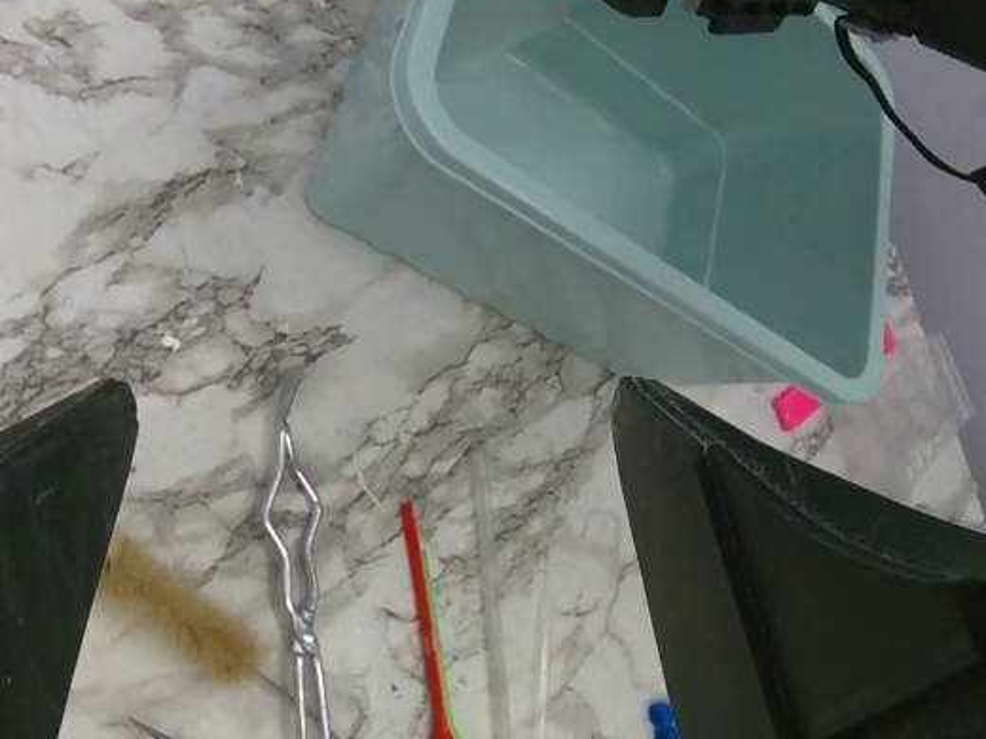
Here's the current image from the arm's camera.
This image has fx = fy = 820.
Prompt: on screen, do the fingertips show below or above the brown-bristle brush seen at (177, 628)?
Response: Above.

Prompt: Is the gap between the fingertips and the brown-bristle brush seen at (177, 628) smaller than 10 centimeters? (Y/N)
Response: N.

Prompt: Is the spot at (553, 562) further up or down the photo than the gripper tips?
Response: Down.

